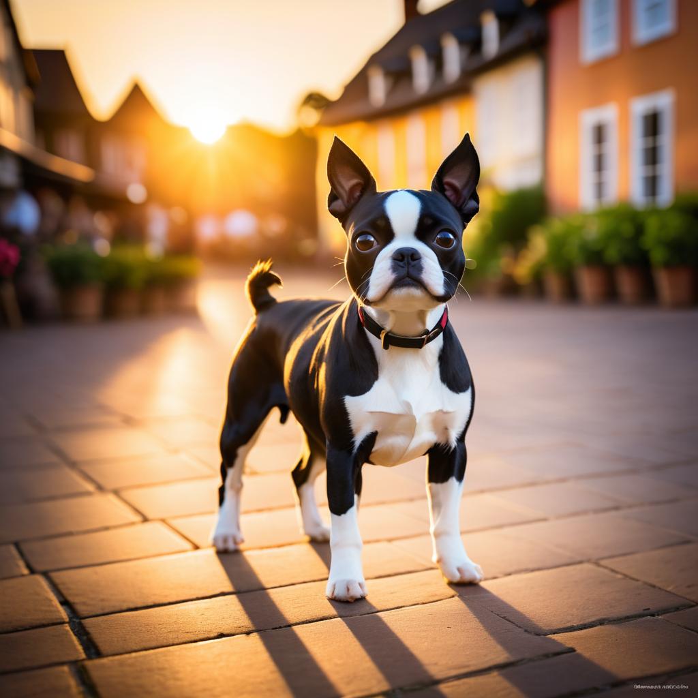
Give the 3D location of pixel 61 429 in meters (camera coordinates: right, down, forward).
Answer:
(-1.90, 0.53, 6.14)

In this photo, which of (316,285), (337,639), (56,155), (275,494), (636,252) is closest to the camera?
(337,639)

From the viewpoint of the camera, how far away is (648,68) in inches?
670

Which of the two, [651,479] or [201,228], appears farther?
[201,228]

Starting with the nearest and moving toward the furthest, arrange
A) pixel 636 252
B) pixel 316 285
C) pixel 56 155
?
1. pixel 636 252
2. pixel 316 285
3. pixel 56 155

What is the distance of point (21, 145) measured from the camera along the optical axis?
1964 cm

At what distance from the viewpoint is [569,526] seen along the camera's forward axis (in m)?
3.88

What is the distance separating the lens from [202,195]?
52906 millimetres

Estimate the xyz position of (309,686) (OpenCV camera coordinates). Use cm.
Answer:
(-10, 88, 243)

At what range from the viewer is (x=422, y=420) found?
2.91 meters

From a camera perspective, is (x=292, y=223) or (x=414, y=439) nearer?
(x=414, y=439)

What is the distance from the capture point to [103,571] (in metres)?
3.37

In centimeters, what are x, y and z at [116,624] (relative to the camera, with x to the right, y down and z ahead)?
(-72, 85, 288)

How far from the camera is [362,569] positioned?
127 inches

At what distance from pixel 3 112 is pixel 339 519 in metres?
26.5

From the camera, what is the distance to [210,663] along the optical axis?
8.45ft

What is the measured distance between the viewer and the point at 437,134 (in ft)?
96.3

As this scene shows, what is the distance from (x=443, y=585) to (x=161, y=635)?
977 mm

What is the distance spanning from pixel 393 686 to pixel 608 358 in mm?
7280

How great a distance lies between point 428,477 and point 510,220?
18165mm

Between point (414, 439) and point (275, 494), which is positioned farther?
point (275, 494)

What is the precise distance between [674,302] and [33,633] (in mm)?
13599

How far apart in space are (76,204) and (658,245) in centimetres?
1758
